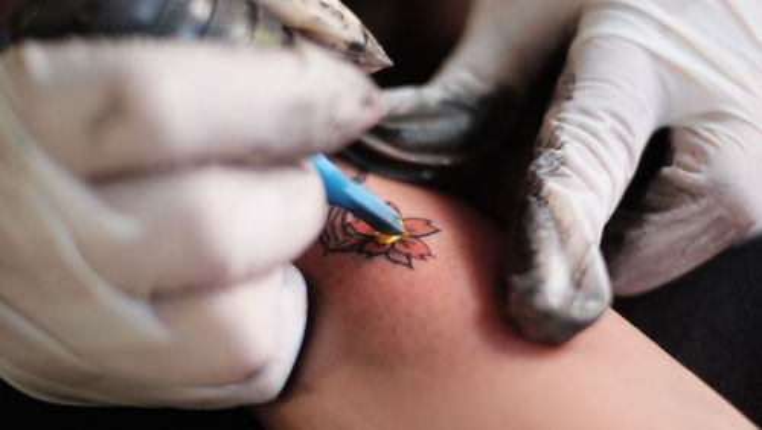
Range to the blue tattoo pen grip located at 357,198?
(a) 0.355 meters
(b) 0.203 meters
(b)
